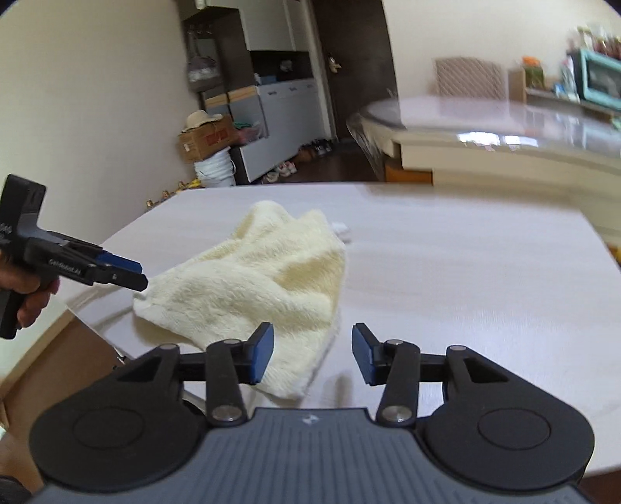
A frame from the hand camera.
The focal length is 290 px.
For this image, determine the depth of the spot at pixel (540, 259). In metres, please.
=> 0.2 m.
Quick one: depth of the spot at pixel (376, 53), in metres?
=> 2.5 m.
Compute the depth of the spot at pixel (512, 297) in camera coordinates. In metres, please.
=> 0.2 m.
